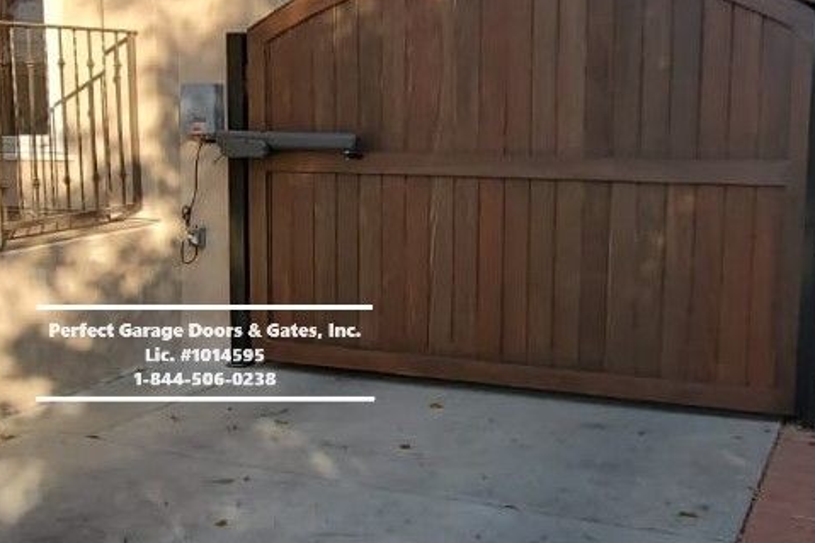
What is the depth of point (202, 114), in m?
5.930
